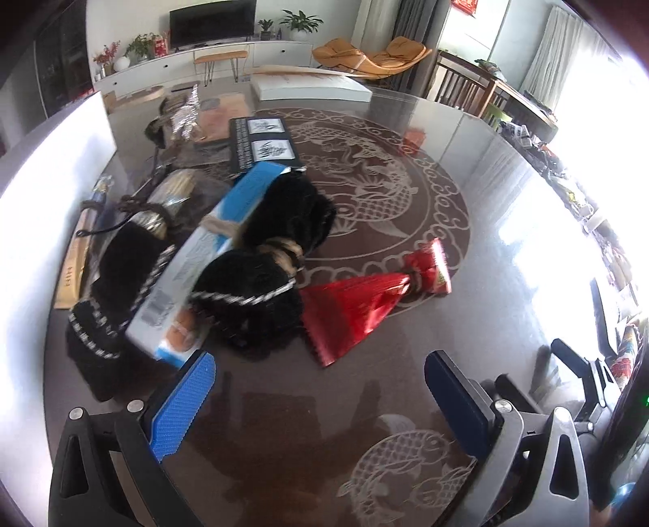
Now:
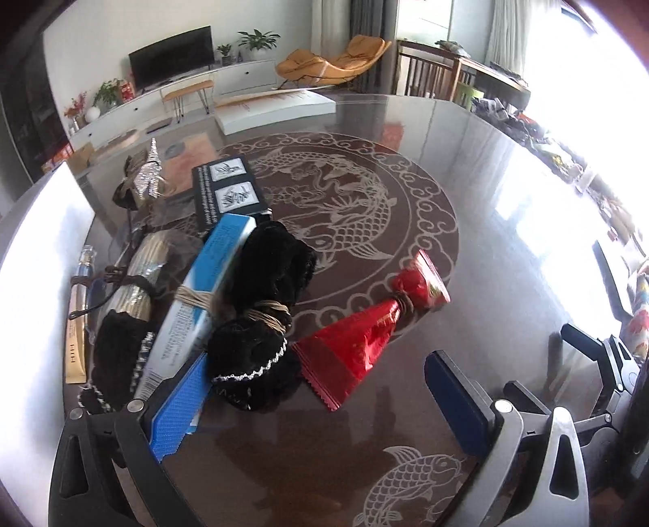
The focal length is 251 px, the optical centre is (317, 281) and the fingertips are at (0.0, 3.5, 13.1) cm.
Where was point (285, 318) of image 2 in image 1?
[296, 260]
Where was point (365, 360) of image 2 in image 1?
[369, 322]
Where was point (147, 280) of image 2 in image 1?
[168, 211]
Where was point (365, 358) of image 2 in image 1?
[369, 321]
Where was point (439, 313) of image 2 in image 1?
[440, 300]
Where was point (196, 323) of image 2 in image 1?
[218, 250]
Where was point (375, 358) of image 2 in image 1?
[376, 323]
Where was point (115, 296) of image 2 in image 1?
[131, 220]
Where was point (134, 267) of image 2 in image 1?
[156, 197]
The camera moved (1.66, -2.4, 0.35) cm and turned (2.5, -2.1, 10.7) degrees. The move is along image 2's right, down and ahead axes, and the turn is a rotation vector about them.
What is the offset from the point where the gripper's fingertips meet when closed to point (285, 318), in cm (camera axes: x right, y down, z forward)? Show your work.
In image 1: (296, 260)
Lens distortion: small
Without the rotation = (296, 260) rotated by (-2.5, 2.1, -10.7) degrees = (303, 274)
Disparity in y = 274 - 318 = -44 px
Pixels from centre = 274 - 281 = -7 px
Depth = (focal length * move down - pixels from centre * move ahead) / disparity = (251 * (-2.4) - (-7) * 0.35) / (-44) = (-602.4 - (-2.45)) / (-44) = -599.95 / (-44) = 13.6 cm
Right of the camera = (x - centre x) * depth / focal length = (285 - 317) * 13.6 / 251 = -1.7 cm
Down from the camera = (y - centre y) * depth / focal length = (318 - 281) * 13.6 / 251 = 2.0 cm
From the fingertips = (right, down, depth) - fingertips = (-1.7, 2.0, 13.6) - (0.0, 3.5, 13.1) = (-1.7, -1.5, 0.5) cm
Between the fingers? maybe
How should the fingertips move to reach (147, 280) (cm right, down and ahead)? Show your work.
In image 1: (168, 211)
Lens distortion: too large to triangulate
Depth: about 16.4 cm
Right of the camera: about -13.3 cm
Down from the camera: about -0.1 cm
From the fingertips = (right, down, depth) - fingertips = (-13.3, -0.1, 16.4) - (0.0, 3.5, 13.1) = (-13.3, -3.6, 3.3) cm
Between the fingers? no
